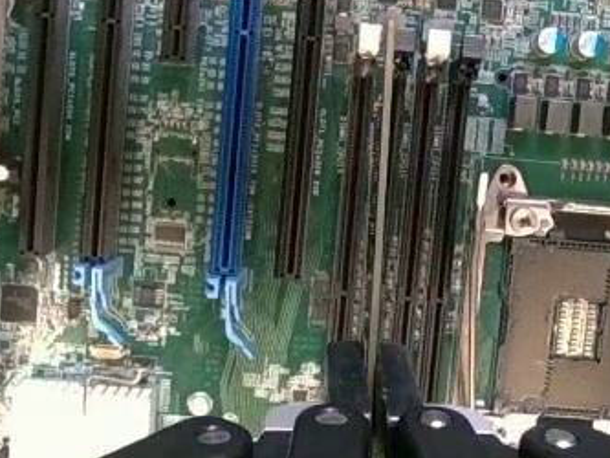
Q1. what depth is point column 129, row 55 at
(Unit: m) Digits only.
A1. 0.220

Q2. Depth reading at point column 325, row 281? (Unit: m) Digits only.
A2. 0.235

Q3. How much is the distance from point column 407, row 286 to point column 110, row 103? (Unit: m) Digits only.
A3. 0.109

Q4. Point column 110, row 103 — depth? (Unit: m) Digits only.
A4. 0.217

Q5. does point column 407, row 286 exceed 0.3 m in distance from the camera
(Y/N)
A5. N

Q6. Tell me the distance from the viewpoint to point column 57, row 229. (Unit: m) Digits only.
A6. 0.231

Q7. I'd like the distance from the camera to point column 328, row 165. (Unit: m) Digits only.
A7. 0.229

Q8. Determine whether point column 579, row 105 is positioned at a distance of less than 0.099 m from the camera. (Y/N)
A8. N

